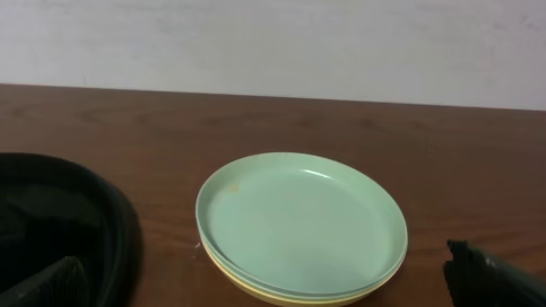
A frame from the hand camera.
**Work out how far the spot at pixel (x=372, y=167) is from the camera's viewpoint. [centimetres] A rough figure will do. Number only.**
45

**Say which is nearer to the lens: the spot at pixel (x=121, y=213) or the spot at pixel (x=66, y=299).**
spot at pixel (x=66, y=299)

**the spot at pixel (x=8, y=88) or the spot at pixel (x=476, y=235) nearer to camera**
spot at pixel (x=476, y=235)

**What's the depth of the spot at pixel (x=46, y=15) in this frame (centimetres)? A rough figure will do. Number only.**
57

**How far does the spot at pixel (x=121, y=213) sit from the spot at pixel (x=66, y=299) (centimetres)? A rough figure will do. Number only.**
27

